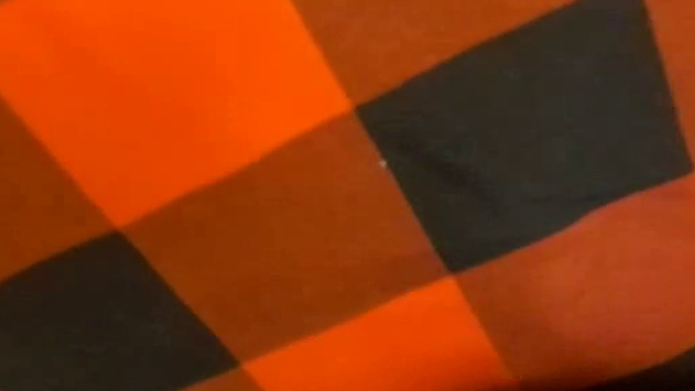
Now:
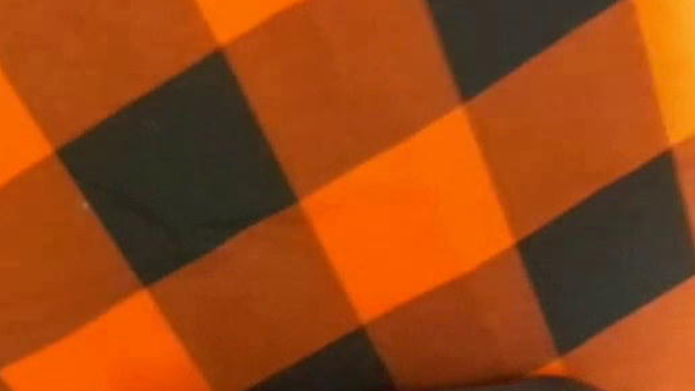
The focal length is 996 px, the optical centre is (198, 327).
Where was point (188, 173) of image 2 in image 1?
[543, 135]
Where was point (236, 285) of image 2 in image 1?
[572, 274]
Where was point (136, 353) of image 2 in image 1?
[425, 345]
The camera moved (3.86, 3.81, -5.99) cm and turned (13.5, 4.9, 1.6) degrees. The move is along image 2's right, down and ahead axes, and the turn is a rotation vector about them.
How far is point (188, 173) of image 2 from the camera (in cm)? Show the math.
Match in image 1: (543, 135)
Lens distortion: small
With the camera's turn undone = (543, 135) rotated by (-13.5, -4.9, -1.6) degrees = (443, 366)
Shift in x = 443 - 188 = 255 px
Pixels from centre = 443 - 198 = 245 px
Depth = (focal length * move right - pixels from centre * move ahead) / shift = (996 * 3.86 - 245 * (-5.99)) / 255 = (3844.56 - (-1467.55)) / 255 = 5312.11 / 255 = 20.8 cm
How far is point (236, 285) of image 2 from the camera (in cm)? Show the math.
Match in image 1: (572, 274)
Lens distortion: small
With the camera's turn undone = (572, 274) rotated by (-13.5, -4.9, -1.6) degrees = (483, 500)
Shift in x = 483 - 236 = 247 px
Pixels from centre = 483 - 198 = 285 px
Depth = (focal length * move right - pixels from centre * move ahead) / shift = (996 * 3.86 - 285 * (-5.99)) / 247 = (3844.56 - (-1707.15)) / 247 = 5551.71 / 247 = 22.5 cm
